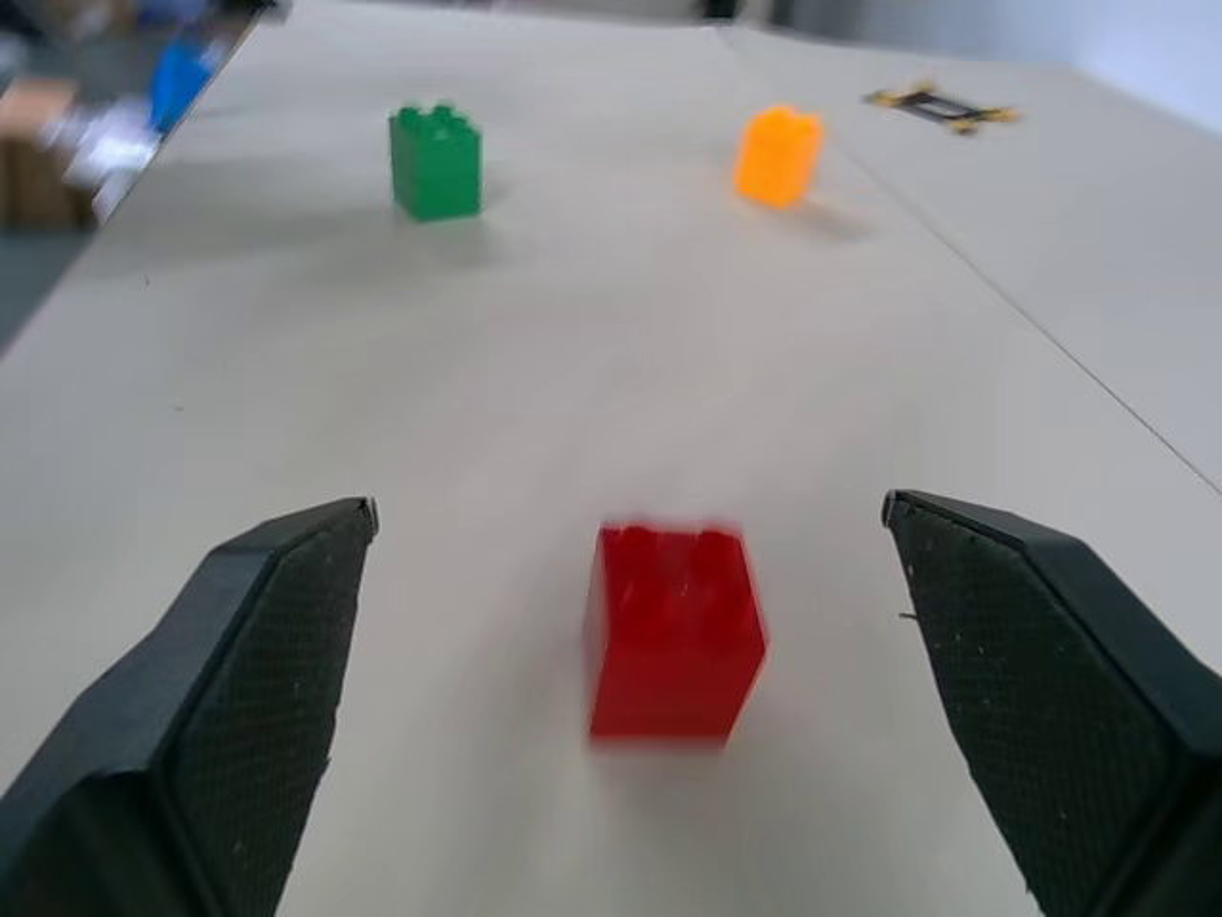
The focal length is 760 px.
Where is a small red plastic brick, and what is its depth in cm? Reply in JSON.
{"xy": [676, 639], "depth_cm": 14.2}
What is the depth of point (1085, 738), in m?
0.065
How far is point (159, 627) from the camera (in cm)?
6.6
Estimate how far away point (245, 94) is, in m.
0.432
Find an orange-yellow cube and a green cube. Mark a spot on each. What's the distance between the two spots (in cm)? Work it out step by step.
Orange-yellow cube: at (783, 138), depth ≈ 37.8 cm
Green cube: at (434, 144), depth ≈ 31.4 cm
Difference in the image plane ≈ 16.4 cm
Depth difference = 37.8 − 31.4 = 6.4 cm
Total distance = √(difference in the image plane² + depth difference²) = √(16.4² + 6.4²) = 17.6 cm
